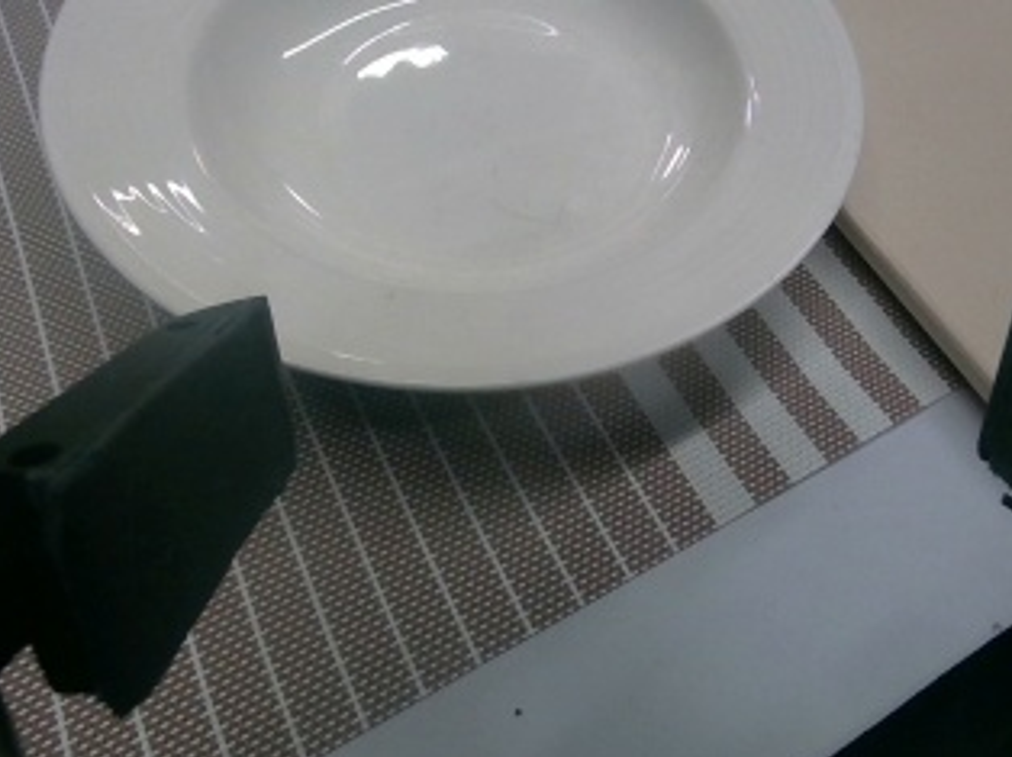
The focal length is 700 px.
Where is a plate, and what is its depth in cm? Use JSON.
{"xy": [510, 185], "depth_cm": 20.3}
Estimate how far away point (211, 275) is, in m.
0.152
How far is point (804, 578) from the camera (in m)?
0.164
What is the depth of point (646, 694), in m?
0.149
